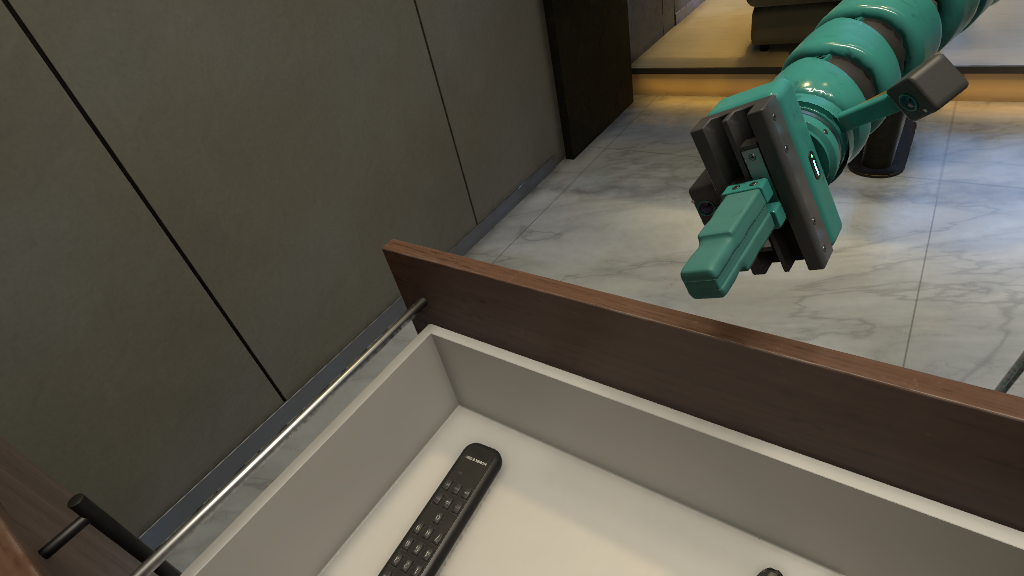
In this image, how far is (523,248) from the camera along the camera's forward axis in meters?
1.958

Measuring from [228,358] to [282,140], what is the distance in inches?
21.50

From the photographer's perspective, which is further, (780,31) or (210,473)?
(780,31)

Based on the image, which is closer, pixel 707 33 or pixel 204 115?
pixel 204 115

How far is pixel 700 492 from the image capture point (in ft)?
1.590

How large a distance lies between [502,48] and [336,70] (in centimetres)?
71.7

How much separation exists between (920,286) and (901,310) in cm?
11.6

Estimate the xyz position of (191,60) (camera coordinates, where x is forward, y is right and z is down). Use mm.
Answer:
(1132, -658, -467)

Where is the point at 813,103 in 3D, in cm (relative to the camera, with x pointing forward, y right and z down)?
(34.9, 19.1, -11.7)

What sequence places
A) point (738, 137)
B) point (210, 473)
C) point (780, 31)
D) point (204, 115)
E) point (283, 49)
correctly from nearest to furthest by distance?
point (738, 137) → point (204, 115) → point (283, 49) → point (210, 473) → point (780, 31)

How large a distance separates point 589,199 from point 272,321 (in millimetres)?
1232

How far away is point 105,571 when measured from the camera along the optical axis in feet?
1.820

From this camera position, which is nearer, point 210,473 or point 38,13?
point 38,13

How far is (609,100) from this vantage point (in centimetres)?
255.0

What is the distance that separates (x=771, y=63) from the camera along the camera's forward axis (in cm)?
241.6

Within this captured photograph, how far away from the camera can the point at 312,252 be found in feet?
4.839

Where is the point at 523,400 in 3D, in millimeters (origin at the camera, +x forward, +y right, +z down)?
(563, 12, 115)

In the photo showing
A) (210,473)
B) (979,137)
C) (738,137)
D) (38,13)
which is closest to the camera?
(738,137)

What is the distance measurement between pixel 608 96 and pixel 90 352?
2.172 metres

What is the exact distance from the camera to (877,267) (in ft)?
5.060

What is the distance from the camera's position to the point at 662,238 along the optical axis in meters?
1.842

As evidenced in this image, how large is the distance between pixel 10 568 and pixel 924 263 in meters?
1.877

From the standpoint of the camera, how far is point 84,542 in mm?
603
